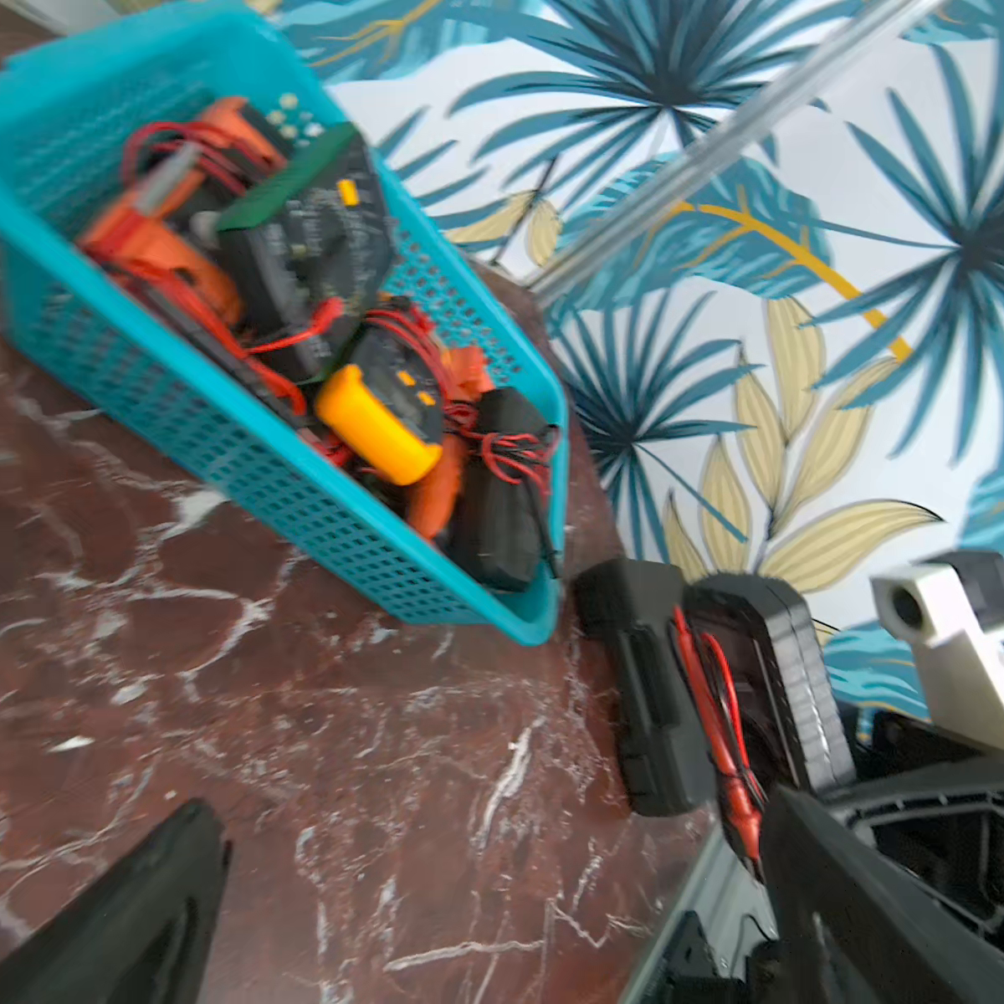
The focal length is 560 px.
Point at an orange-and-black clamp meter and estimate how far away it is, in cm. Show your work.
Pixel: (381, 406)
Edge pixels: (340, 367), (442, 448)
Size in pixels = √((442 − 340)² + (448 − 367)²) = 130 px
Real size ≈ 7.0 cm
Depth = focal length × real size ÷ size in pixels = 560 × 7.0 ÷ 130 = 30.2 cm
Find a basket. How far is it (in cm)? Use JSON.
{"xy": [30, 130], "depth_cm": 22.1}
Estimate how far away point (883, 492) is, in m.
0.637
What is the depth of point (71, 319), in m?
0.240
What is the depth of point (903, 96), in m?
0.626
